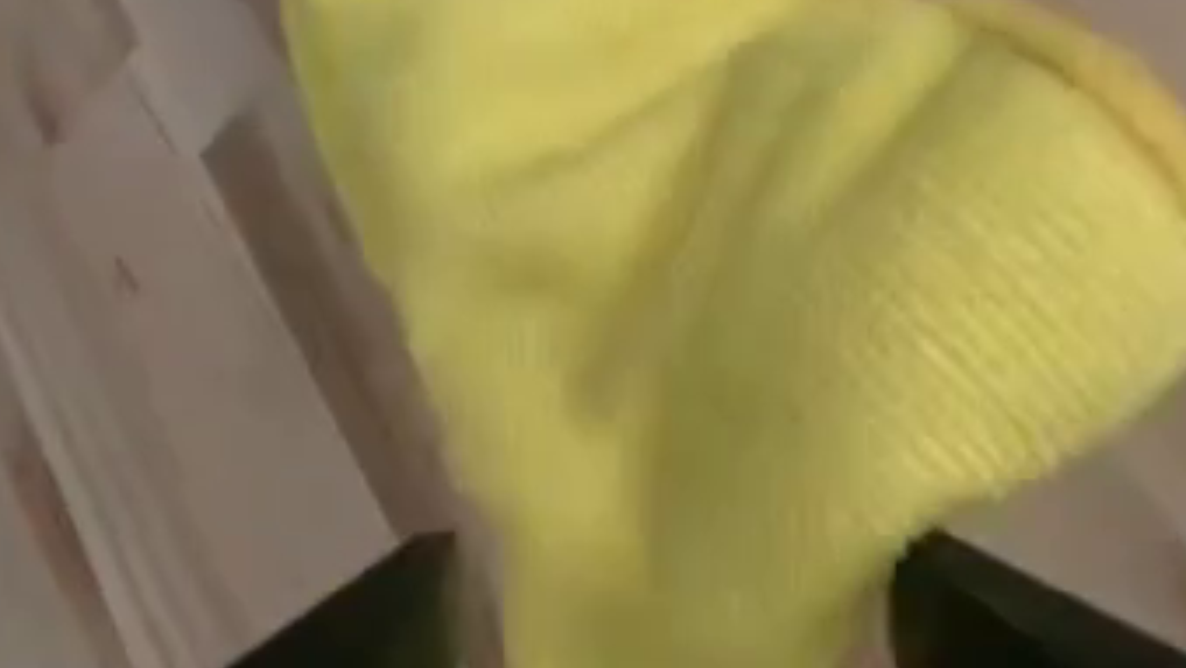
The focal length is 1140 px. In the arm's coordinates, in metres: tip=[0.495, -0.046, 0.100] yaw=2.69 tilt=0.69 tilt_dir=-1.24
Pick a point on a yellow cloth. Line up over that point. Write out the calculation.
Yellow cloth: pixel (806, 229)
Where the gripper would land: (736, 574)
Offset right in the image ≈ 0.009 m
Offset up in the image ≈ 0.036 m
Image right, in the arm's axes = (cos(yaw), sin(yaw)) = (cos(2.69), sin(2.69)) = (-0.900, 0.436)
Image up, in the arm's axes = (-sin(yaw), cos(yaw)) = (-0.436, -0.900)
Move = offset right × image right + offset up × image up = 0.009 × (-0.900, 0.436) + 0.036 × (-0.436, -0.900) = (-0.024, -0.028) m
Goal = tip + move = (0.495, -0.046) + (-0.024, -0.028) = (0.471, -0.074) m
Length of the move = √((-0.024)² + (-0.028)²) = 0.037 m
Already lined up (within 0.02 m)? 0.037 ≥ 0.02, so no
